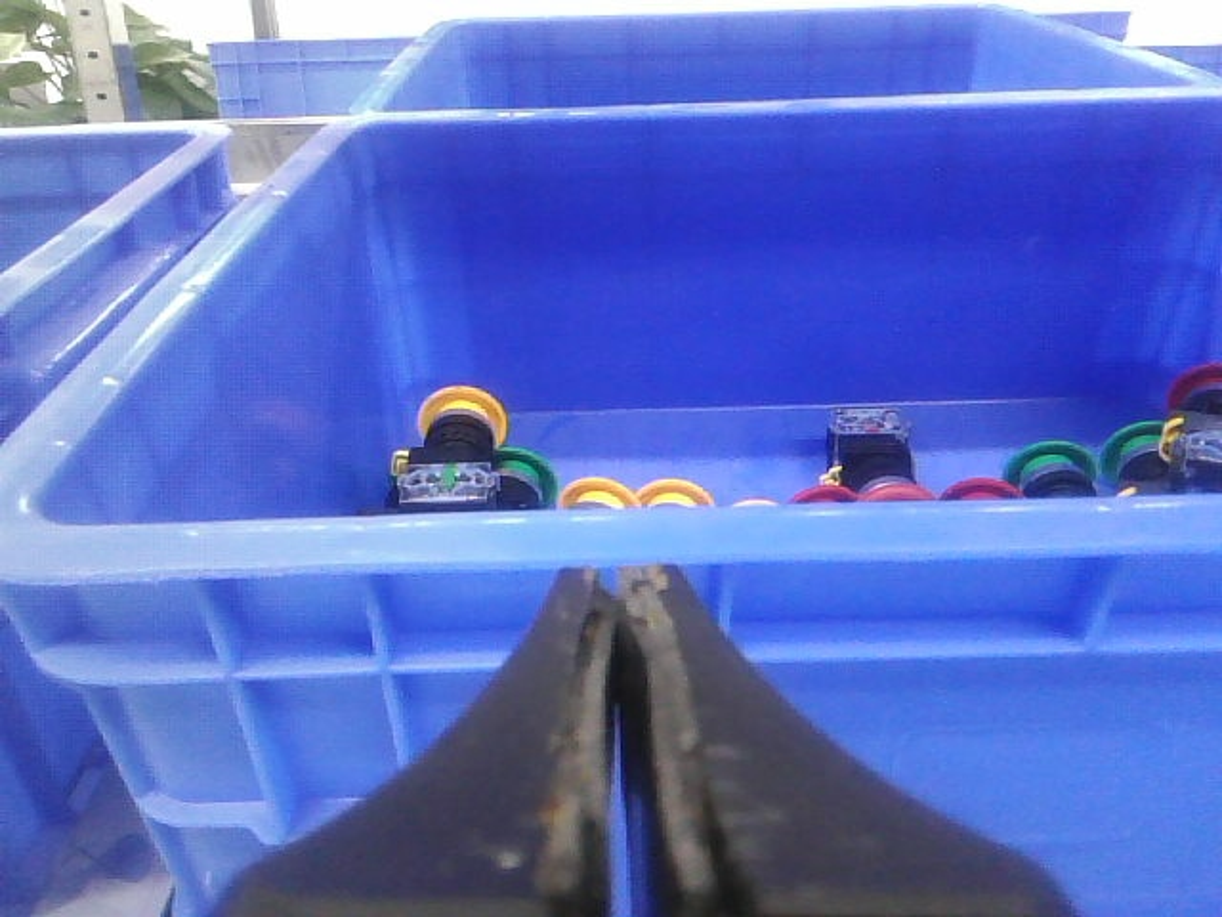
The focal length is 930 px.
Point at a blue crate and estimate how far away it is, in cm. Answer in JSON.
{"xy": [587, 62], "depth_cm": 72.3}
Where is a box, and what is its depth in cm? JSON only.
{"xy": [669, 285], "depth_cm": 47.0}
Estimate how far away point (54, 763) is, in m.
0.283
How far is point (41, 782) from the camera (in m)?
0.278
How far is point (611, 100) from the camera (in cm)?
73.6
